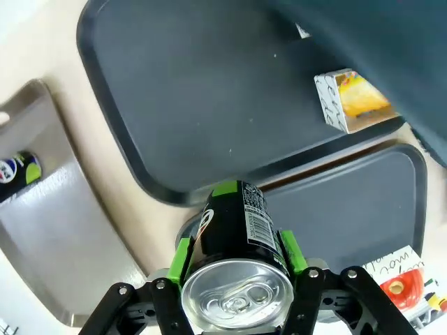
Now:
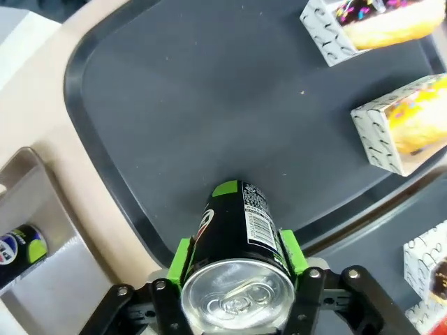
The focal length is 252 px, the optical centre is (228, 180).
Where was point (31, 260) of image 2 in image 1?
[27, 181]
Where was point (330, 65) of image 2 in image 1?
[302, 37]
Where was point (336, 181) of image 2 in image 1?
[295, 132]
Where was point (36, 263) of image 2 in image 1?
[31, 184]
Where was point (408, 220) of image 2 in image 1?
[357, 179]
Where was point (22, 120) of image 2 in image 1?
[33, 57]
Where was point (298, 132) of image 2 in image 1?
[267, 87]
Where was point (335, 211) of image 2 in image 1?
[292, 157]
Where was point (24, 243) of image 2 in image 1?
[22, 165]
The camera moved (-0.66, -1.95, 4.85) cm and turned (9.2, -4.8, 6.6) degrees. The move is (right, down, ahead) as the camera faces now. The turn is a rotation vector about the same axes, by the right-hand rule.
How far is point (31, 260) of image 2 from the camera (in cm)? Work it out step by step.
Match in image 1: (27, 181)
Lens distortion: too large to triangulate
Depth ≈ 20.6 cm
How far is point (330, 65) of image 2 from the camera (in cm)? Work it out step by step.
Match in image 1: (302, 37)
Lens distortion: too large to triangulate
Depth ≈ 18.2 cm
